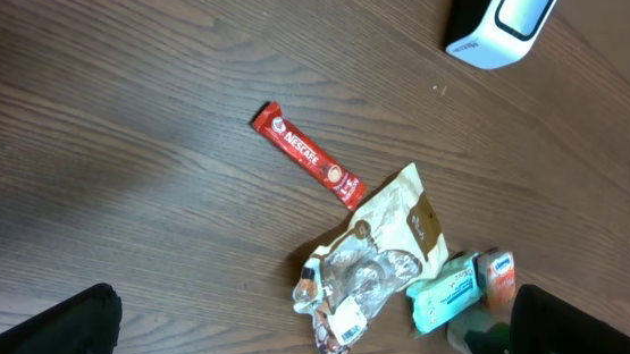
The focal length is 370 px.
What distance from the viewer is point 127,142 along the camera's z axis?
0.320 meters

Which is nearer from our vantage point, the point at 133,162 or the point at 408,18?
the point at 133,162

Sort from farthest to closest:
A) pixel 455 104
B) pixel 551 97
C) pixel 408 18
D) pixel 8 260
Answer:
1. pixel 551 97
2. pixel 455 104
3. pixel 408 18
4. pixel 8 260

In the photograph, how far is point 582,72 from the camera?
1.976 feet

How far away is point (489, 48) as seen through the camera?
432 mm

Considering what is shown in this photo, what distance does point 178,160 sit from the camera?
1.121 feet

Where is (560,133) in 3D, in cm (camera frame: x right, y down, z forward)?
(39.6, -7.1, 59.6)

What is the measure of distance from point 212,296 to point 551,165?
55.2cm

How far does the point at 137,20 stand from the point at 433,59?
1.097ft

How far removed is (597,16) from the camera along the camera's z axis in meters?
0.601

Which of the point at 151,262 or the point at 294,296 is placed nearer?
the point at 151,262

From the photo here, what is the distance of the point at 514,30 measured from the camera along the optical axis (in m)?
0.422

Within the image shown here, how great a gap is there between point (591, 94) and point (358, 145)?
1.550ft

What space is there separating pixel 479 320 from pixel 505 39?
1.215 feet

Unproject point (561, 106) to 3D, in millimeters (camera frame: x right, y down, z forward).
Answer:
(393, -113, 588)

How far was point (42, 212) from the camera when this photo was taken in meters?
0.299

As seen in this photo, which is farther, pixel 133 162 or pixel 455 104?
pixel 455 104

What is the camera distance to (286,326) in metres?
0.418

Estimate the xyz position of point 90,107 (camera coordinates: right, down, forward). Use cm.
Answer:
(-18.9, -5.9, 30.4)

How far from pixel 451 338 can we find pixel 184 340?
372 mm

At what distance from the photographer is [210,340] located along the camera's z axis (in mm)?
379

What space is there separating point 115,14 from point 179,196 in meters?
0.166

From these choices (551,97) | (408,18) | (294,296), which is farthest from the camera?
(551,97)
